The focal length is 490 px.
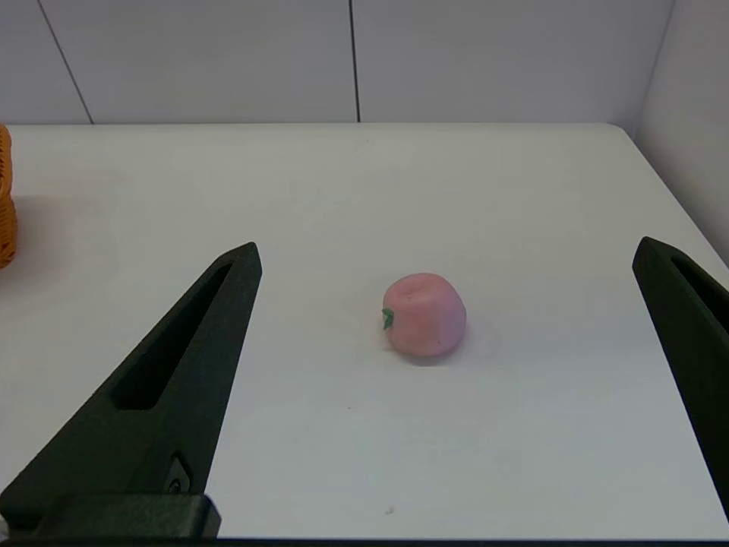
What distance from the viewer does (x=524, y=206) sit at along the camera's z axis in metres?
0.50

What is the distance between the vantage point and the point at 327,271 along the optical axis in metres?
0.44

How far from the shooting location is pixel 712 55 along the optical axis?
47.6cm

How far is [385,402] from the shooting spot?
325 millimetres

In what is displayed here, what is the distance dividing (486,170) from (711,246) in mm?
242

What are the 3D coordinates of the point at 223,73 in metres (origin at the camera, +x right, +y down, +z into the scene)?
(-0.185, -0.265, 0.664)

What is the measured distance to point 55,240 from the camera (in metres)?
0.51

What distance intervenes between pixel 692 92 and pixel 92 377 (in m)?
0.64

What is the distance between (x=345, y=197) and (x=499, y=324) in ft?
0.78

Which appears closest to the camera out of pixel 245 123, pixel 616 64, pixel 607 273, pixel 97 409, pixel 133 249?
pixel 97 409

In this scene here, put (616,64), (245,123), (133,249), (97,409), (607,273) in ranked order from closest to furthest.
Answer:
(97,409) → (607,273) → (133,249) → (616,64) → (245,123)

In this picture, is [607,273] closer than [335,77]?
Yes

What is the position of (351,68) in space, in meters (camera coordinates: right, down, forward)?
(-0.016, -0.267, 0.641)

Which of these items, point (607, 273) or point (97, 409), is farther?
point (607, 273)

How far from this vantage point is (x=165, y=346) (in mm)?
91

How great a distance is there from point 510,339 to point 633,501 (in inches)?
5.16

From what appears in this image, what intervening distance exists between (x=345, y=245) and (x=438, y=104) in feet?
0.99

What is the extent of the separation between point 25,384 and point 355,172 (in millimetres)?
371

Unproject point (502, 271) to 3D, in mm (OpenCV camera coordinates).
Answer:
(120, -2, 419)

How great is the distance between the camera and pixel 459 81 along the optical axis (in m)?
0.64

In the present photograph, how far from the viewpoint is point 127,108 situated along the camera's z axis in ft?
2.34

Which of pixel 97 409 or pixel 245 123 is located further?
pixel 245 123

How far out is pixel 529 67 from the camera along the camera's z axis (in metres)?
0.61
